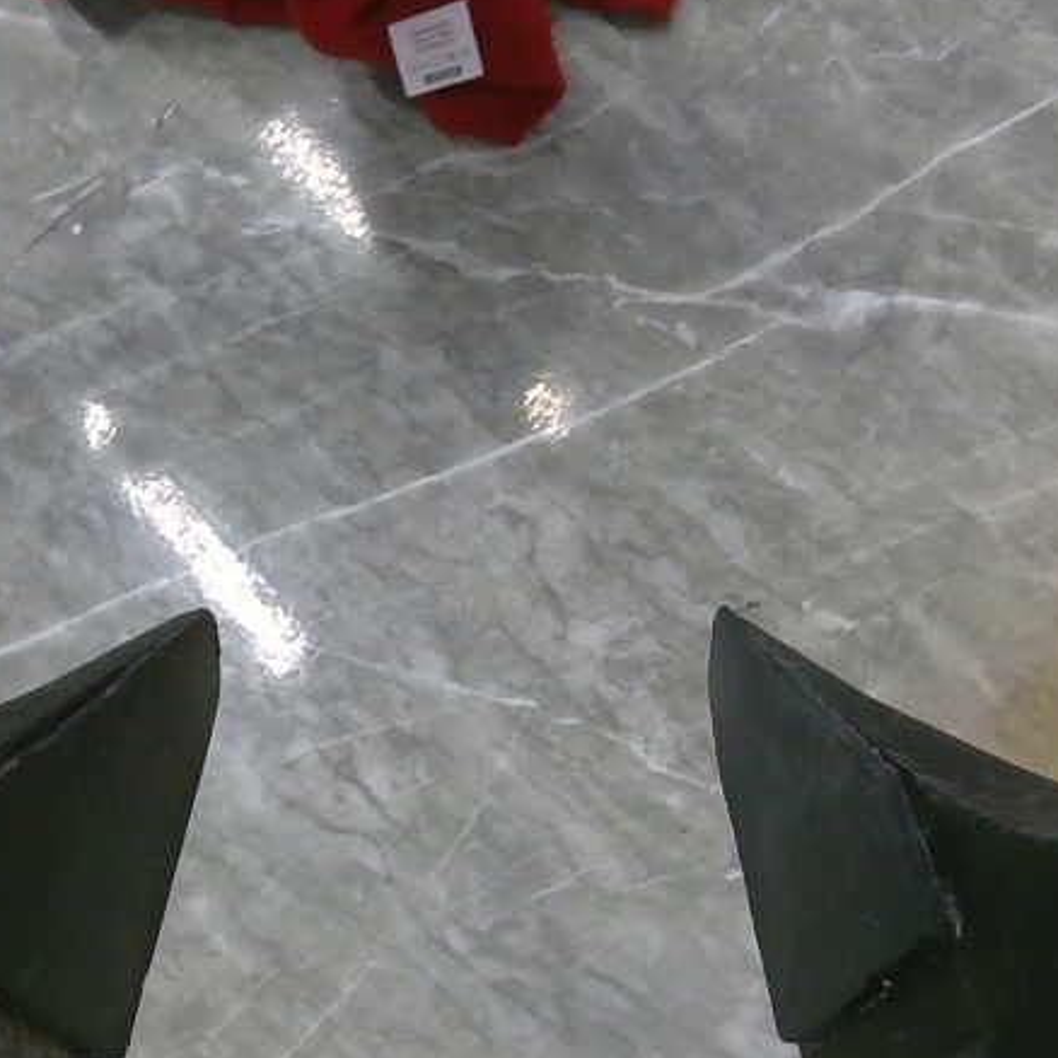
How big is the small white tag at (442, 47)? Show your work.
Physical size ≈ 2.5 cm
Endpoints: (398, 61), (474, 37)
Size in the image = sqrt((474 - 398)^2 + (61 - 37)^2) = 80 px
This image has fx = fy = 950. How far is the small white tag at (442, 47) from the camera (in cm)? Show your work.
Depth = focal length * physical size / size in the image = 950 * 2.5 / 80 = 29.7 cm
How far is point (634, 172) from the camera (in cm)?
32.9
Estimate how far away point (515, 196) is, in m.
0.335
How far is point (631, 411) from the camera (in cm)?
32.1
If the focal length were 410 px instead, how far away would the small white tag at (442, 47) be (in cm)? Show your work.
Depth = focal length * physical size / size in the image = 410 * 2.5 / 80 = 12.8 cm
